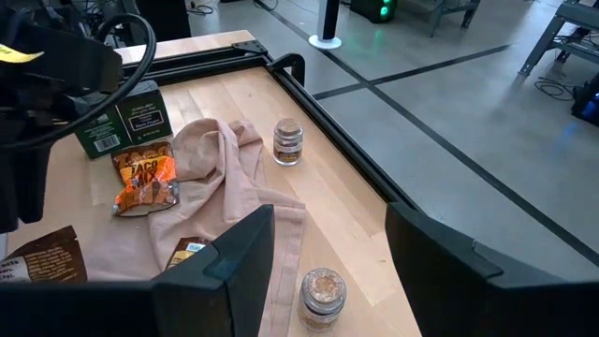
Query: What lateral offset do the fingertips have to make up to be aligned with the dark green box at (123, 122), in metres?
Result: Roughly 0.255 m to the left for the dark green box at (123, 122).
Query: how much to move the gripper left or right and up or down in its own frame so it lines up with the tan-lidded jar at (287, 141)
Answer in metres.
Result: The in-plane displacement from the gripper axis to the tan-lidded jar at (287, 141) amounts to 0.027 m to the left and 0.057 m down.
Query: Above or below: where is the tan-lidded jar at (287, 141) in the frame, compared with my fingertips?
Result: The tan-lidded jar at (287, 141) appears above the fingertips in the frame.
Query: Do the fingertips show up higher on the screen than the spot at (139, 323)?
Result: Yes.
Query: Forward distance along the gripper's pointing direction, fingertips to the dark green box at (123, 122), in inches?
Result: 12.5 in forward.
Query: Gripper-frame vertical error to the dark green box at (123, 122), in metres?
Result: In the tool frame, the vertical correction needed to align with the dark green box at (123, 122) is 0.032 m down.
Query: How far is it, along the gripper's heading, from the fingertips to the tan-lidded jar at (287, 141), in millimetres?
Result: Still 307 mm.
